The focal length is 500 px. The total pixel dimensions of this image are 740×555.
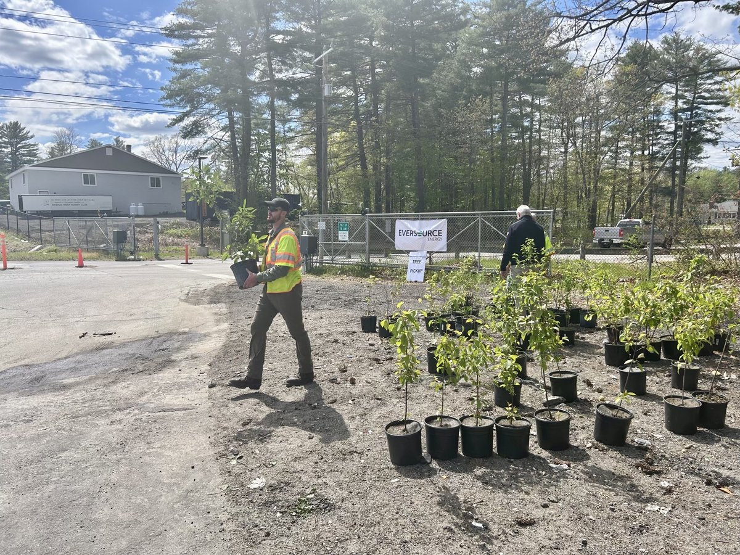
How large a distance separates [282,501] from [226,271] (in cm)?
1759

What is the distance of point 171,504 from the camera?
3.22m

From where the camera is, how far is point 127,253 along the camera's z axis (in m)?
27.9

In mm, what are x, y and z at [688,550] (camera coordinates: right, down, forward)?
(1660, 1422, 2592)

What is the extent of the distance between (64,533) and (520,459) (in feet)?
9.78

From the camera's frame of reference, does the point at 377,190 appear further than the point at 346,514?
Yes

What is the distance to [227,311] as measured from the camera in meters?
10.3

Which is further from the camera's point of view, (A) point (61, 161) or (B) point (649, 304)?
(A) point (61, 161)

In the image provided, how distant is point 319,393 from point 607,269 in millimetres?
4890

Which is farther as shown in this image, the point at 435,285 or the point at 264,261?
the point at 435,285

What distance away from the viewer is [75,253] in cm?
2700

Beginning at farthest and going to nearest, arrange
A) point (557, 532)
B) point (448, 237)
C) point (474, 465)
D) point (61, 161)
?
point (61, 161), point (448, 237), point (474, 465), point (557, 532)

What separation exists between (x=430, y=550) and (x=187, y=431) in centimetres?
257

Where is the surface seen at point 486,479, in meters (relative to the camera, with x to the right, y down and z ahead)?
(0.79, 1.37, 3.37)

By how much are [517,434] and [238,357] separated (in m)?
4.17

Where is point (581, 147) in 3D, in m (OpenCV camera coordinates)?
(14.90, -9.16, 35.09)

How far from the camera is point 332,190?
154 ft

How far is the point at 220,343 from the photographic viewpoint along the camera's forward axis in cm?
758

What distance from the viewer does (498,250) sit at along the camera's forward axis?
14141 mm

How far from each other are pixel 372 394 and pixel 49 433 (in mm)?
2911

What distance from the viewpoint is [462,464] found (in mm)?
3611

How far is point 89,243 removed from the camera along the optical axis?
31.0 m

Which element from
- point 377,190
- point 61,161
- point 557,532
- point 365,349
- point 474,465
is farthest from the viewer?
point 61,161
